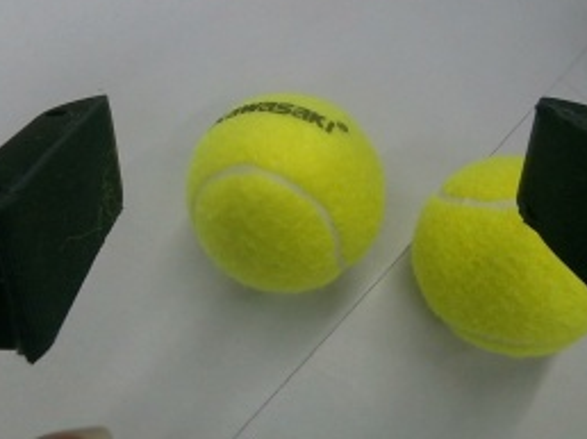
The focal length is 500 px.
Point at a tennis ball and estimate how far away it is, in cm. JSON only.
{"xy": [287, 194], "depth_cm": 13.9}
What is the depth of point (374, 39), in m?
0.25
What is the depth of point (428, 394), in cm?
17.6
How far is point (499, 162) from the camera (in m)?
0.16
